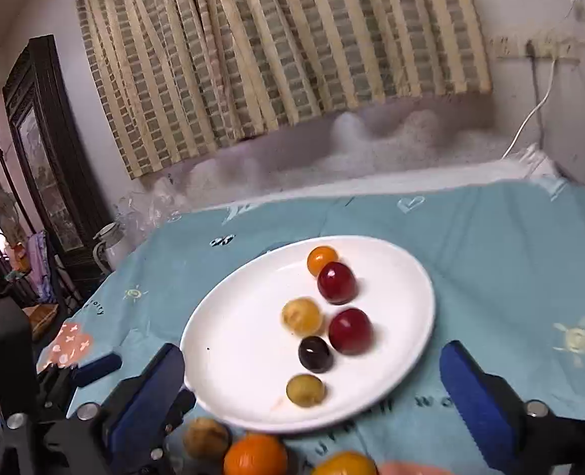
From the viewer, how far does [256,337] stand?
1.034 feet

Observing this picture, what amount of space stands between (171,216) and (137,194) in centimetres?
19.8

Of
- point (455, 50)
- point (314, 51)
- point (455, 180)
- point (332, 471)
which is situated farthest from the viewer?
point (314, 51)

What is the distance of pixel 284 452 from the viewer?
16.8 cm

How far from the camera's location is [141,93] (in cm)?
103.8

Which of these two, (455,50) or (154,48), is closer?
(455,50)

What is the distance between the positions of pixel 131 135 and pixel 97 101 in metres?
0.345

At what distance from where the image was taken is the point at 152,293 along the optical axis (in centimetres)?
47.0

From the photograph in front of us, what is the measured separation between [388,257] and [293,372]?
15.8 cm

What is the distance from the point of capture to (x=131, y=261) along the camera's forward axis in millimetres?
613

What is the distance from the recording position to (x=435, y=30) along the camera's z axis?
65.1 centimetres

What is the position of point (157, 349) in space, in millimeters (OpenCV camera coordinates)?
(-176, 139, 350)

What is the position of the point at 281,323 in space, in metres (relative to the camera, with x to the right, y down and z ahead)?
(-0.012, 0.092, 0.322)

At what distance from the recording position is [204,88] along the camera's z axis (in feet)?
2.987

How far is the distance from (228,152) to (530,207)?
3.502ft

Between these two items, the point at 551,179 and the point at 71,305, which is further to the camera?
the point at 71,305

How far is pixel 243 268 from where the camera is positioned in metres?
0.392

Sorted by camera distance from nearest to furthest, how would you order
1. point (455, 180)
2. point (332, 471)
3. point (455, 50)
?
point (332, 471), point (455, 180), point (455, 50)

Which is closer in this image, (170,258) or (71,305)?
(170,258)

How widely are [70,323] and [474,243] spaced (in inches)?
26.75

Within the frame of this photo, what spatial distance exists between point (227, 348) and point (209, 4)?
99.1 centimetres

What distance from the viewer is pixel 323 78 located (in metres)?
0.905

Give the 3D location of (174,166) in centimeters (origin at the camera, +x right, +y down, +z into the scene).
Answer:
(-52.2, -31.7, 127.5)
